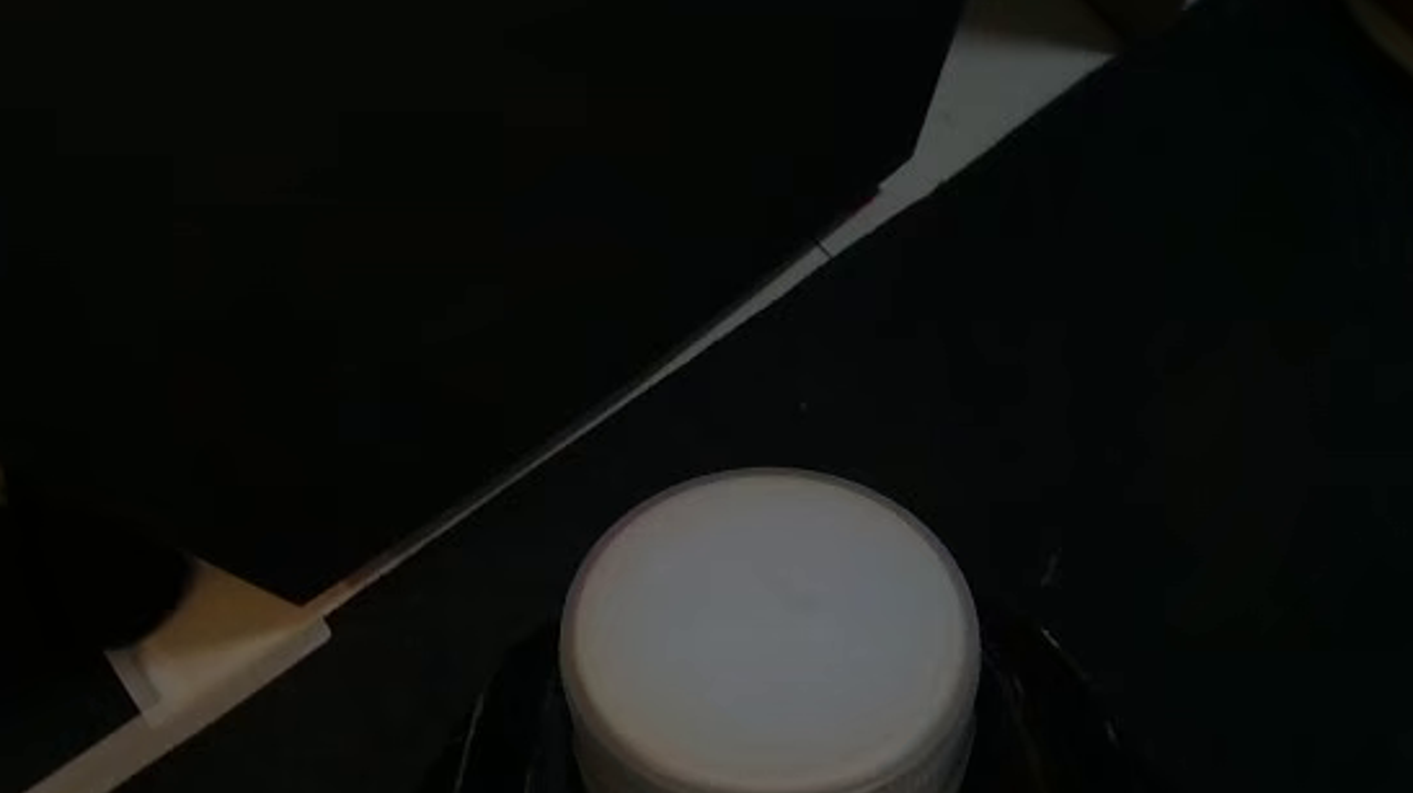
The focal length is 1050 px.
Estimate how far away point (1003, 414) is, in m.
0.658
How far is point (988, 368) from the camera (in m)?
0.667
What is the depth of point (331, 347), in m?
0.386
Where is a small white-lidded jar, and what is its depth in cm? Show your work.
Pixel: (768, 631)
Edges: (583, 769), (965, 766)
Size in pixels = √((965 - 583)² + (769 - 766)²) = 382 px
Physical size ≈ 3.0 cm
Depth = focal length · physical size / size in pixels = 1050 · 3.0 / 382 = 8.2 cm
